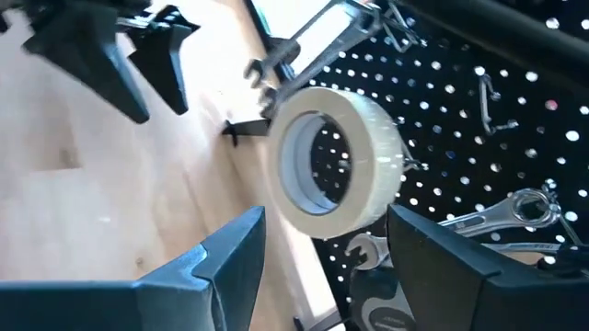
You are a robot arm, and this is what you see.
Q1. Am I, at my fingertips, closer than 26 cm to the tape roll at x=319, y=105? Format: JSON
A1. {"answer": true}

